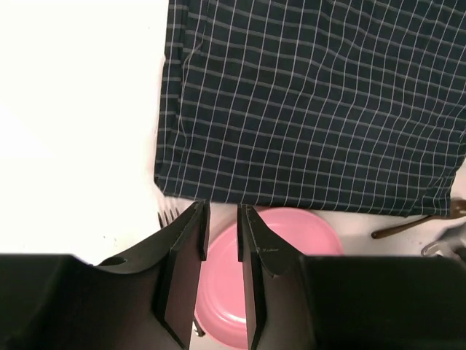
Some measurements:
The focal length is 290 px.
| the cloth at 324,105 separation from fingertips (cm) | 22.5 |
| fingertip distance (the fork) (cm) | 18.1 |
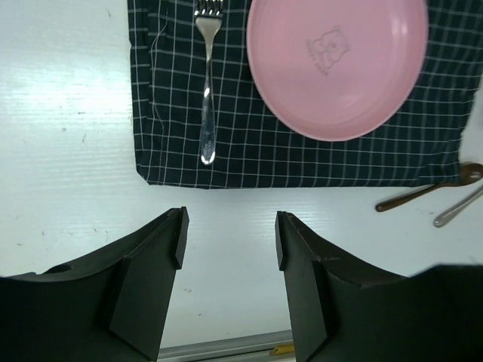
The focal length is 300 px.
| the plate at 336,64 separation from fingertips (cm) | 25.5 |
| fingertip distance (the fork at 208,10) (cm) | 23.0 |
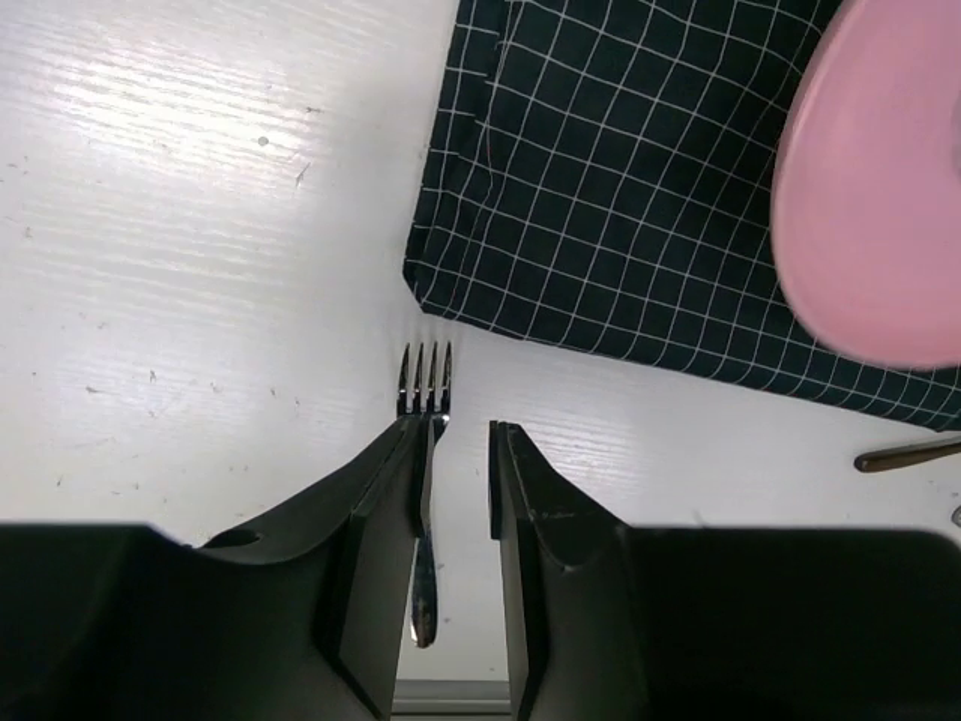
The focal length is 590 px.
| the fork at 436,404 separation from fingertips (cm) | 14.3 |
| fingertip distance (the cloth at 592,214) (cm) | 15.8 |
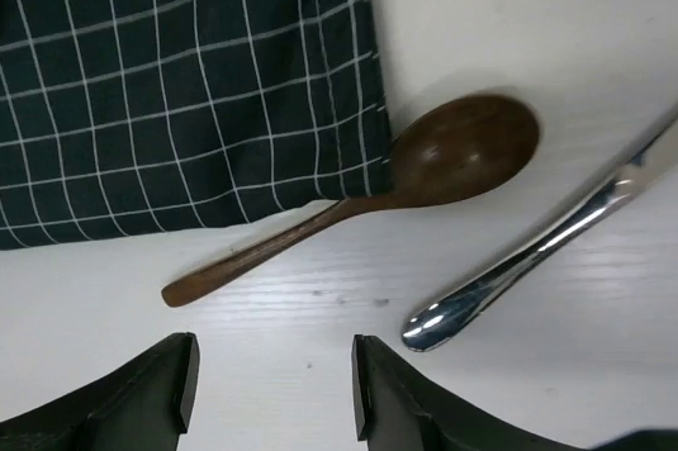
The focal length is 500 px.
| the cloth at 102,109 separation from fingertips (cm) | 10.9 |
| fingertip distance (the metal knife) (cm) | 13.6 |
